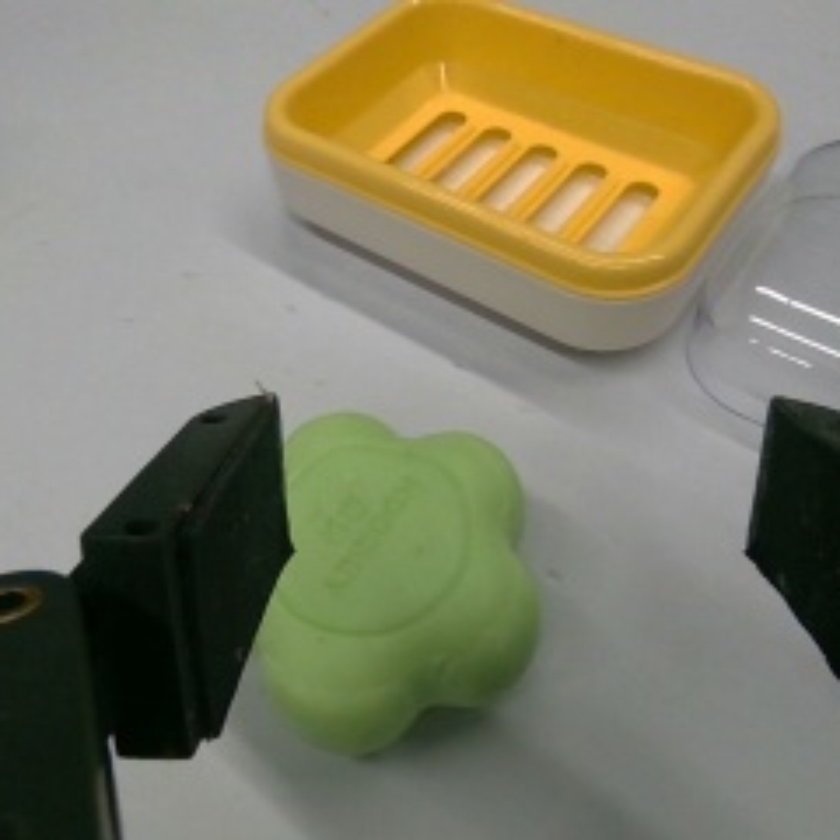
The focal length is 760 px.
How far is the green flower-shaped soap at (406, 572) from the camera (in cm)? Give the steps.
Physical size ≈ 5.8 cm
Opposite edges: (380, 750), (427, 435)
Size in pixels = √((427 − 380)² + (750 − 435)²) = 318 px
Distance = focal length × physical size / size in pixels = 760 × 5.8 / 318 = 13.9 cm
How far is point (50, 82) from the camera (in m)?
0.29
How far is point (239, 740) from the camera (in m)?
0.15
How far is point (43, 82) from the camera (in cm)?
29.4
